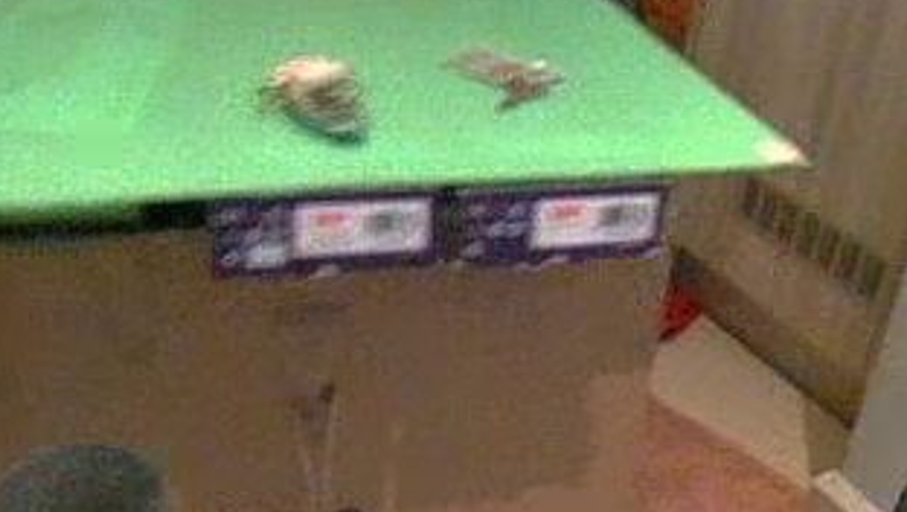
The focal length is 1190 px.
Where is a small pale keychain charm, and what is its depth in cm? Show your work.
Location: (315, 91)
Endpoints: (277, 70), (368, 116)
Span in the image = sqrt((368 - 277)**2 + (116 - 70)**2) = 102 px
Real span ~ 6.3 cm
Depth = focal length * real span / span in the image = 1190 * 6.3 / 102 = 73.5 cm
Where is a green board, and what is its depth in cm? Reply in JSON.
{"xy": [94, 91], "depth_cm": 73.8}
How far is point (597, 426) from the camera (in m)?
0.853
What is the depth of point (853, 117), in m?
1.260
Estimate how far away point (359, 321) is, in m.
0.758
